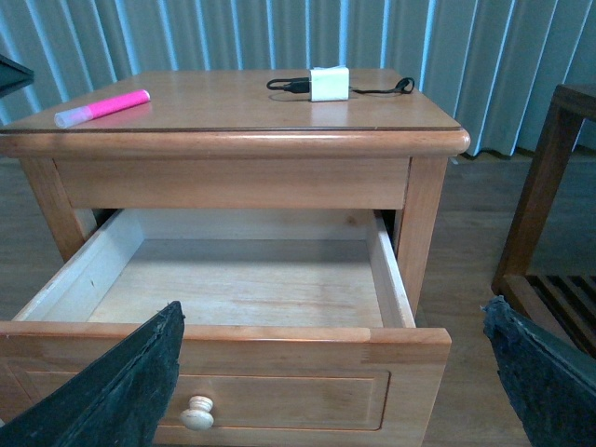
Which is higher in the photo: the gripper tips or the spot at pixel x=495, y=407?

The gripper tips are higher in the photo.

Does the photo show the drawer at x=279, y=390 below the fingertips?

Yes.

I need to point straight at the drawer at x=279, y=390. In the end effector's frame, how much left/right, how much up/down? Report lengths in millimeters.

Move the gripper 23 millimeters left and 181 millimeters down.

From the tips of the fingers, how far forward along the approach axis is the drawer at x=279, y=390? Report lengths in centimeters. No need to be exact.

Roughly 11 centimeters ahead of the tips.

